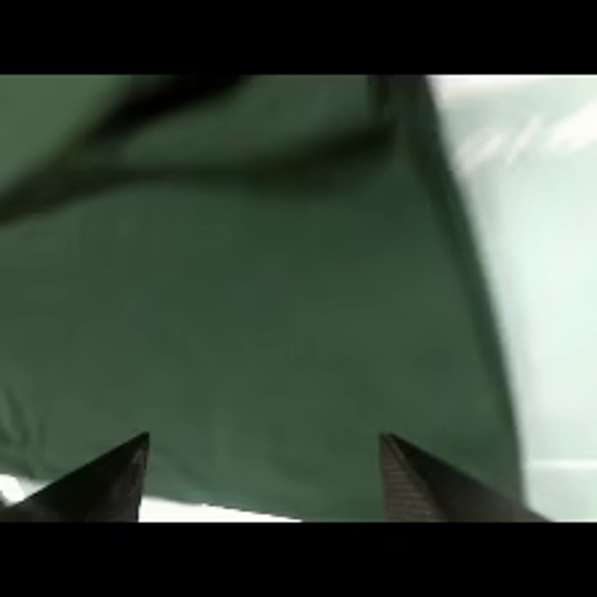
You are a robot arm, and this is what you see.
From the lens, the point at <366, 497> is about 28 cm away.
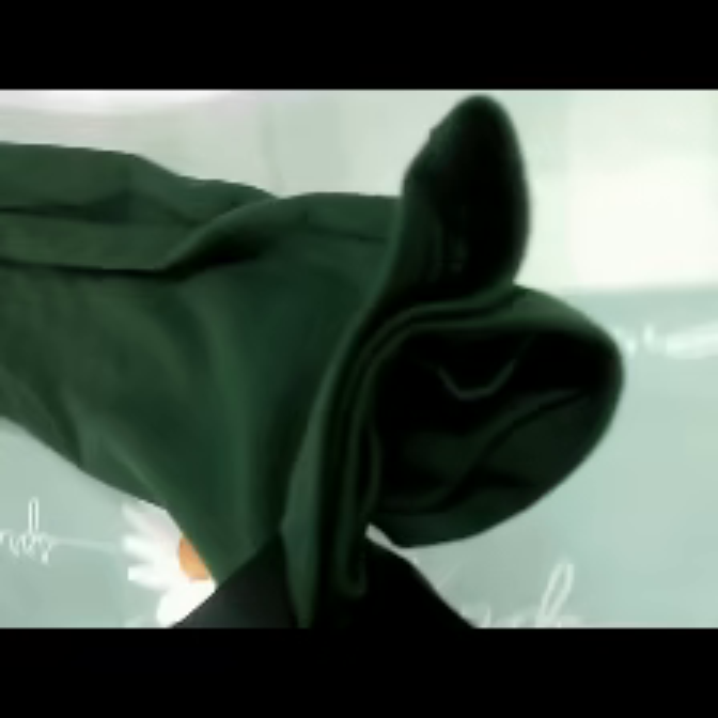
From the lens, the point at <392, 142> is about 26 cm away.
